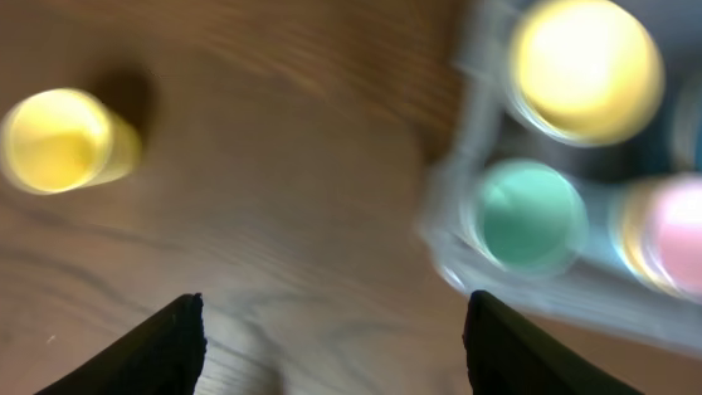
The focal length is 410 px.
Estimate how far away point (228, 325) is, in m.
0.382
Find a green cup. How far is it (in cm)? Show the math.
Pixel: (529, 225)
Endpoints: (519, 272), (540, 163)
Size in the image = sqrt((540 - 519)^2 + (272 - 163)^2) = 111 px
True size: about 7.8 cm
Depth = focal length * true size / size in the image = 410 * 7.8 / 111 = 28.8 cm
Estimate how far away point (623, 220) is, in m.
0.306
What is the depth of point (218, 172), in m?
0.390
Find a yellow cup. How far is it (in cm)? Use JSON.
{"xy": [67, 145], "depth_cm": 35.8}
